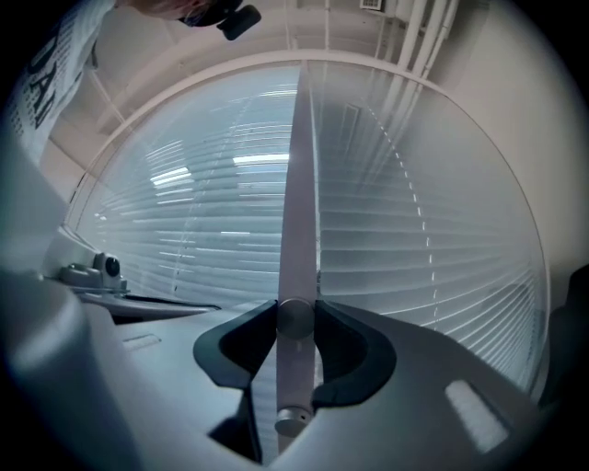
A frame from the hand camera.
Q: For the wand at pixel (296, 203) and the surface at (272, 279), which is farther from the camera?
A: the surface at (272, 279)
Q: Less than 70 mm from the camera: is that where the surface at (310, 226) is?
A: nope
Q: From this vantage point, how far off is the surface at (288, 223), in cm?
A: 12.0 cm
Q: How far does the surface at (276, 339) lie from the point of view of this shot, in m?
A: 0.097 m
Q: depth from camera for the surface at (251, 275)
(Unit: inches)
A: 6.1 in
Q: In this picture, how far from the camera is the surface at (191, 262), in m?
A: 0.164 m
